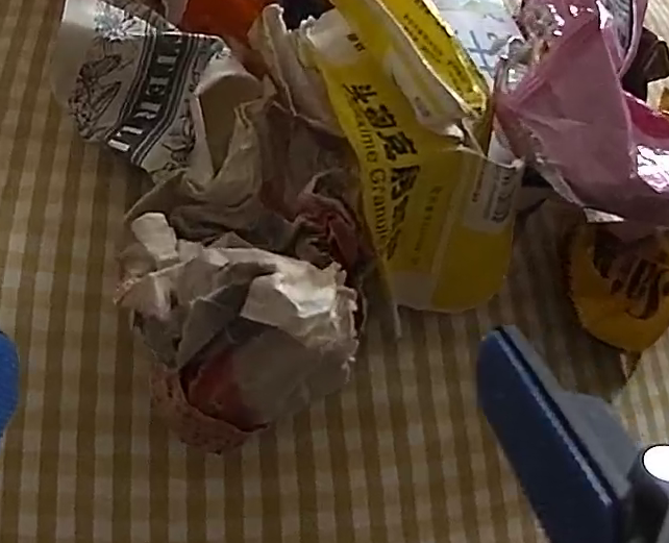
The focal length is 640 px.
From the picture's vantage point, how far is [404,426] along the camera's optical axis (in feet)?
0.631

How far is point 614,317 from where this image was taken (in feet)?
0.676

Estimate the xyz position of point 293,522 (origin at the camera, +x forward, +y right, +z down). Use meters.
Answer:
(0.170, -0.010, 0.071)

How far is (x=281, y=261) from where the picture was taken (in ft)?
0.433

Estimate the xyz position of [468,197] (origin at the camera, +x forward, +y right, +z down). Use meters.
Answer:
(0.164, 0.035, -0.019)

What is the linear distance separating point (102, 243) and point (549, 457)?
0.147m

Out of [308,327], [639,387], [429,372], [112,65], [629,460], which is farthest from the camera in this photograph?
[639,387]

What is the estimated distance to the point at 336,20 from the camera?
6.75 inches

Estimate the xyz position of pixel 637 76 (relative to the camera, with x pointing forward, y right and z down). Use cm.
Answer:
(24.7, 13.3, -7.8)

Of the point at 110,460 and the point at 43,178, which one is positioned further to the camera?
the point at 43,178

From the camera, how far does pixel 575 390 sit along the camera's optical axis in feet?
0.701

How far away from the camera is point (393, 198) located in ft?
0.515

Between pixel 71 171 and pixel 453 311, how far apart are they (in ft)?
0.443

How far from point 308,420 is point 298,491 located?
0.021m

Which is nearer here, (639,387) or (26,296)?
(26,296)

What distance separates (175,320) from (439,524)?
0.104 meters

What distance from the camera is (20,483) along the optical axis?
0.152m

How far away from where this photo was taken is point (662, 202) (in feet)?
0.577

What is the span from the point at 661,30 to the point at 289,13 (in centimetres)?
26.1

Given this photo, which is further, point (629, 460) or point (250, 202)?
point (250, 202)

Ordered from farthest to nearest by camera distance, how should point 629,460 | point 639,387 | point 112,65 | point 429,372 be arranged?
point 639,387
point 429,372
point 112,65
point 629,460

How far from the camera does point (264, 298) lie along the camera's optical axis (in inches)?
4.86
